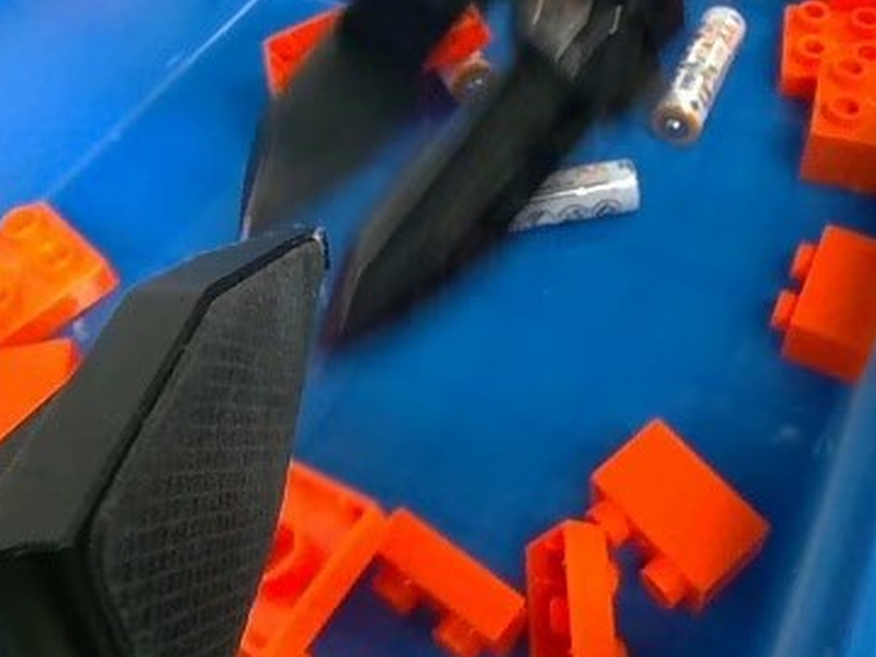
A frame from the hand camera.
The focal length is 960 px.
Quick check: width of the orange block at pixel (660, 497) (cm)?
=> 1.9 cm
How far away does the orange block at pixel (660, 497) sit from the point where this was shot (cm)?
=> 17.6 cm
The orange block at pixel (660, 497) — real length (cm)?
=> 3.0 cm
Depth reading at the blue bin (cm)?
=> 25.4 cm
